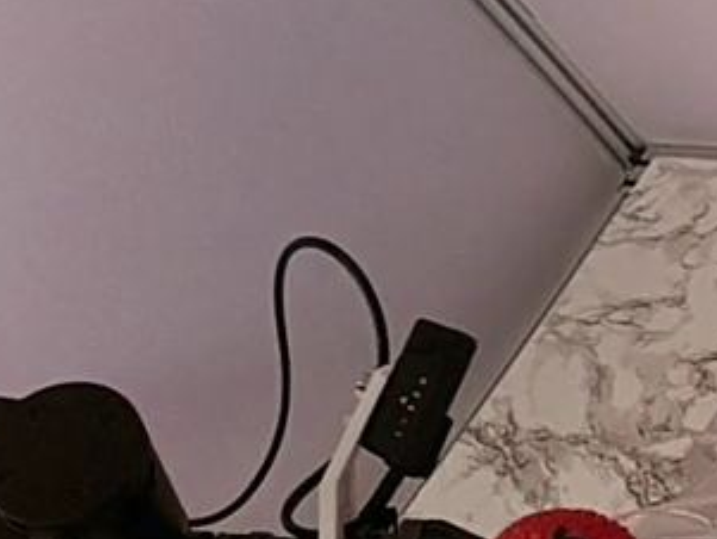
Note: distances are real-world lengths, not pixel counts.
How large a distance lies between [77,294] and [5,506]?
52.7 centimetres

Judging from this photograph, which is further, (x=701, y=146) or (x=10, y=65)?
(x=701, y=146)

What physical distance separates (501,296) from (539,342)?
101 mm

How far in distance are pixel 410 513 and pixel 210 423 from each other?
8.37 inches

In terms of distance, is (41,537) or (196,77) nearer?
(41,537)

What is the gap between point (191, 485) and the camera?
2.614ft

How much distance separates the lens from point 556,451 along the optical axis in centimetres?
69.1

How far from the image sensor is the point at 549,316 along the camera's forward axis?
2.699 ft

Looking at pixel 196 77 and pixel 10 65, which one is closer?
pixel 10 65

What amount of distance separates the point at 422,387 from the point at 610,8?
1.856ft

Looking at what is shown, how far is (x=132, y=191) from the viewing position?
743 millimetres

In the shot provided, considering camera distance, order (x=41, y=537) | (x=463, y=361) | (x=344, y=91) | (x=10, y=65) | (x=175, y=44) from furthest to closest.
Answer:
(x=344, y=91), (x=175, y=44), (x=10, y=65), (x=463, y=361), (x=41, y=537)

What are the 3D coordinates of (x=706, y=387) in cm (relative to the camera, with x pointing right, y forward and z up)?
(26.8, 60.1, -9.8)

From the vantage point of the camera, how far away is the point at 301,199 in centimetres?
80.3

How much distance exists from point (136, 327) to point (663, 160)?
1.845ft

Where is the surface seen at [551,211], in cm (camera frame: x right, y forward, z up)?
(21.7, 90.7, 6.5)

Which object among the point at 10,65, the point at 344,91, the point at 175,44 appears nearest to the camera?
the point at 10,65

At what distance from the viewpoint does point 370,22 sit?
0.807 metres

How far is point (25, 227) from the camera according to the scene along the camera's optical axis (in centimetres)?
71.0

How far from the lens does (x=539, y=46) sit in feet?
2.801

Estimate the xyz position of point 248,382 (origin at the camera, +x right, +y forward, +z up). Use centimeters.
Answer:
(-10.9, 80.6, -11.2)

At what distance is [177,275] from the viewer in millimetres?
769

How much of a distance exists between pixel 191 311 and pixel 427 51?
1.171 ft
